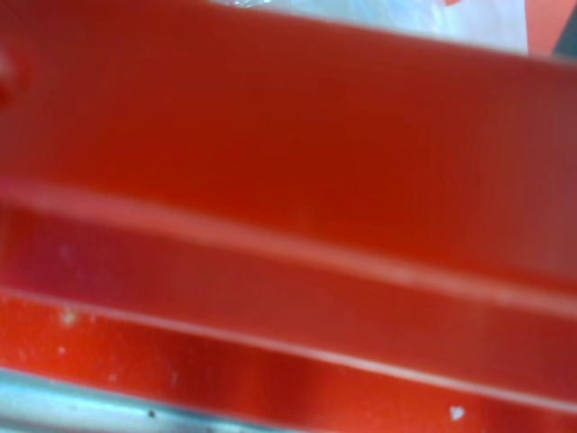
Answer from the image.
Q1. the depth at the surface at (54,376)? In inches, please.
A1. About 3.5 inches

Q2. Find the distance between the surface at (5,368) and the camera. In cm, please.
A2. About 8.9 centimetres

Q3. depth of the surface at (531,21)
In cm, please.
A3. About 13.8 centimetres

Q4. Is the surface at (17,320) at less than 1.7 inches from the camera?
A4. Nope

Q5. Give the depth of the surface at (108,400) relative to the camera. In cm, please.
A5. About 10.6 centimetres

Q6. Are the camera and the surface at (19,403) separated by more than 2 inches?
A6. Yep

